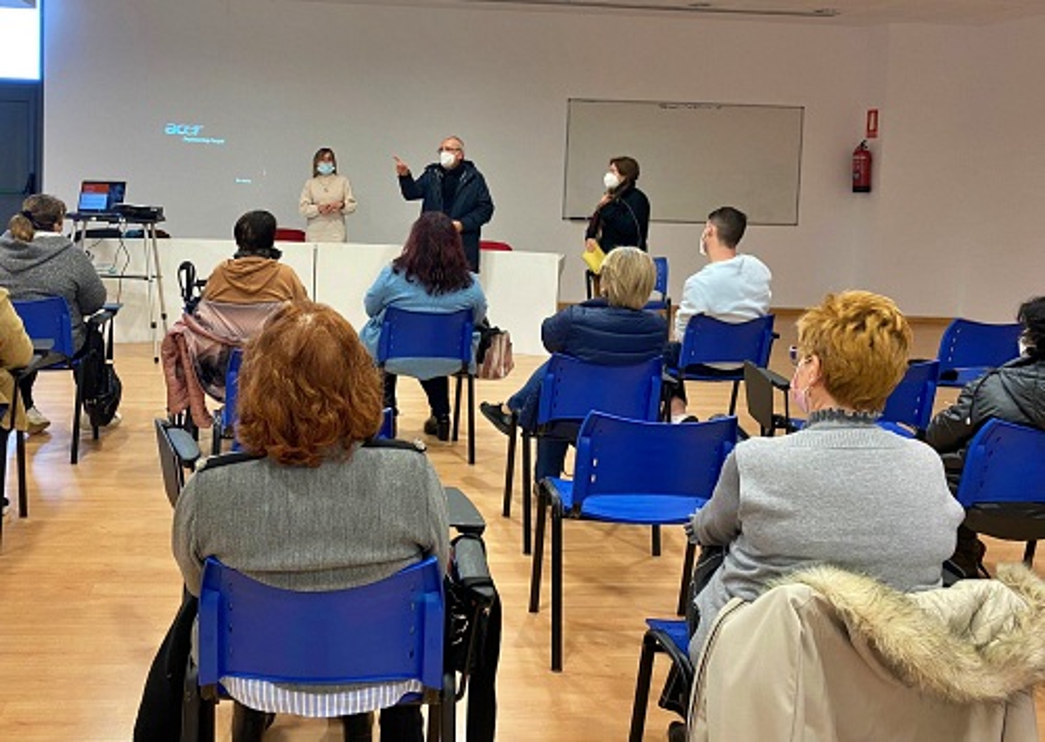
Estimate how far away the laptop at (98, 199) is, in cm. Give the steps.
Edge pixels: (78, 195), (125, 195)
Real size ≈ 32.2 cm
Size in pixels = 125 - 78 = 47 px
Focal length ≈ 1290 px
Depth = focal length · real size / size in pixels = 1290 · 32.2 / 47 = 883.8 cm
